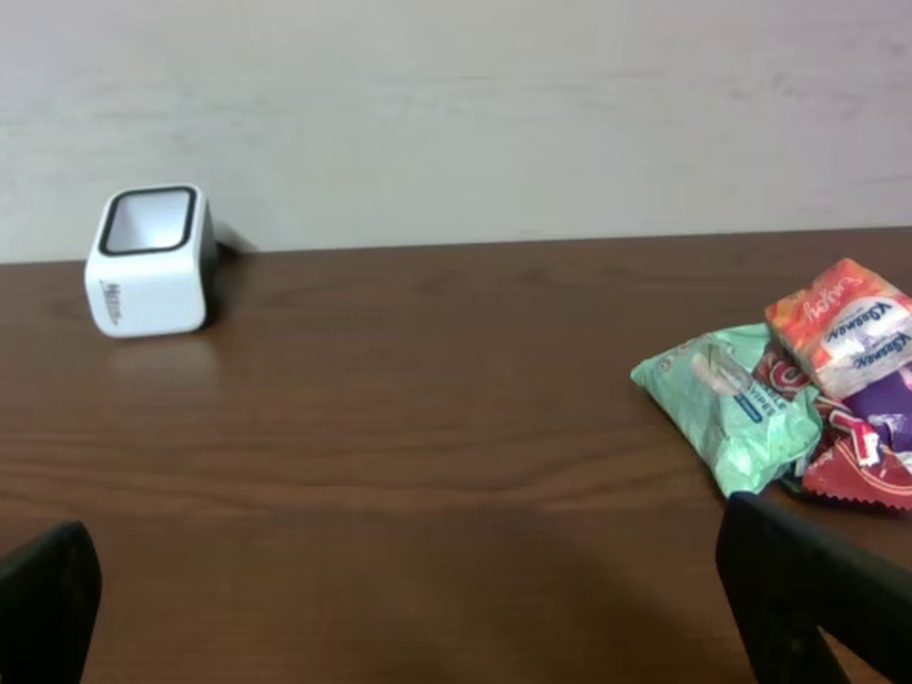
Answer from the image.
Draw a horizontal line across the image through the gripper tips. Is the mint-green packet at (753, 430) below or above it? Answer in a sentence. In the image, the mint-green packet at (753, 430) is above the gripper tips.
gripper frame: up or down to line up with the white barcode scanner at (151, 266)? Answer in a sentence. In the gripper frame, the vertical direction toward the white barcode scanner at (151, 266) is down.
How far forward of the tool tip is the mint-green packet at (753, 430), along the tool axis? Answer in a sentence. To be level with the mint-green packet at (753, 430), the gripper must still advance 18.6 cm.
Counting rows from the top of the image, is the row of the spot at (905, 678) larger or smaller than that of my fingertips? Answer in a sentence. The row number is larger for the spot at (905, 678).
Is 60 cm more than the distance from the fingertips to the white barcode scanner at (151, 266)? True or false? true
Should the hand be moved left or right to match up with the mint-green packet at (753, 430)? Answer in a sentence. In this image, the mint-green packet at (753, 430) sits on the gripper's right.
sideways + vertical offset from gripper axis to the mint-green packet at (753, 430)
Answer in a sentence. The alignment correction needed for the mint-green packet at (753, 430) in the end effector's frame is 17.7 cm right and 9.5 cm down.
